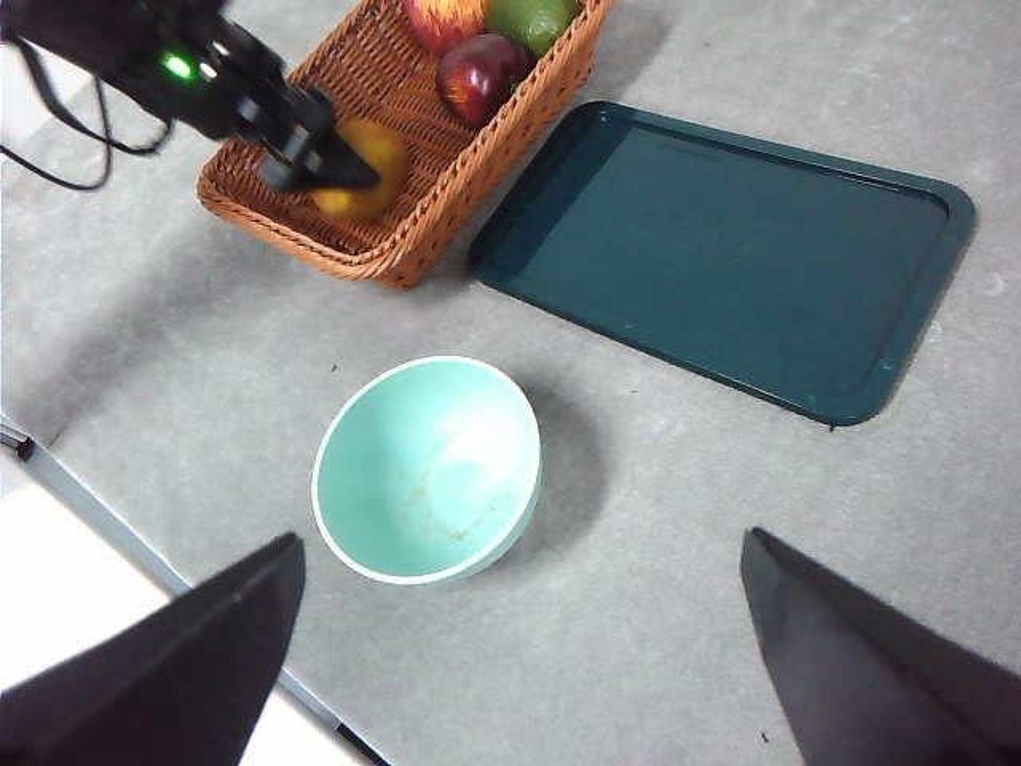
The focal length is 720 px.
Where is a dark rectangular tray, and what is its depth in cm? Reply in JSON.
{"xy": [728, 254], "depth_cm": 42.7}
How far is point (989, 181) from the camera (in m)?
0.408
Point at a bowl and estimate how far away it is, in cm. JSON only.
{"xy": [429, 465], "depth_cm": 41.2}
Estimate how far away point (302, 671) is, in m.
0.381
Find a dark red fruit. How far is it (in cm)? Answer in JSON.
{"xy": [484, 72], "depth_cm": 47.2}
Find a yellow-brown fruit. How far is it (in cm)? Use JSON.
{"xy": [378, 147], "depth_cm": 49.1}
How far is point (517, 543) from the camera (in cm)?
38.3
